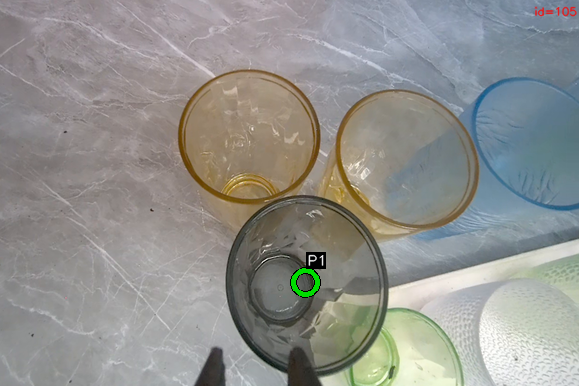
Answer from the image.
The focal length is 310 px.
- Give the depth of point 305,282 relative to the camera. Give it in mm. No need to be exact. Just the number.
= 280
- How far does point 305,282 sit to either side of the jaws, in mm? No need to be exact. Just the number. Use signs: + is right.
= +45
